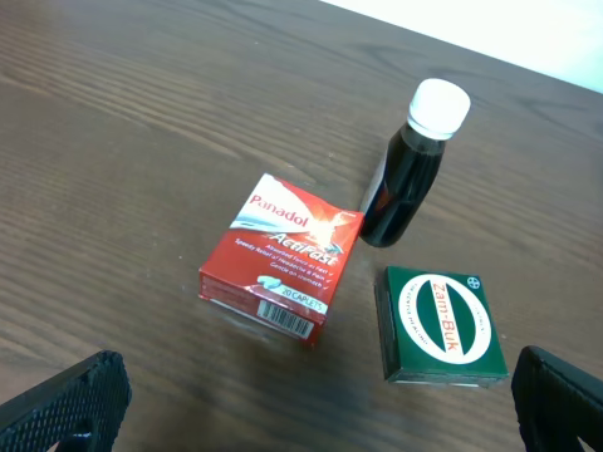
Find which of the point at (211, 422) and the point at (410, 261) lies farther from the camera. Answer in a sentence. Of the point at (211, 422) and the point at (410, 261), the more distant from the viewpoint is the point at (410, 261).
What's the camera's distance to the point at (328, 299)? A rough figure will do. Answer in a sentence. Measured from the camera, the point at (328, 299) is 22 cm away.
How much more distant from the viewpoint is the point at (37, 325) than the point at (101, 427)? A rough figure will do. Answer in a sentence. Along the optical axis, the point at (37, 325) is offset behind the point at (101, 427) by 13 cm.
distance camera the point at (253, 68)
A rough figure will do. Answer in a sentence. From the viewpoint of this photo, the point at (253, 68) is 40 cm away.
Distance of the point at (23, 368) from the lens? A rough figure will do. Answer in a sentence. The range from the camera to the point at (23, 368) is 20 cm.
What is the true 3D distance from the point at (211, 422) to the point at (101, 427)? A rough figure will do. Answer in a sentence. The segment joining the point at (211, 422) and the point at (101, 427) has a length of 12 cm.
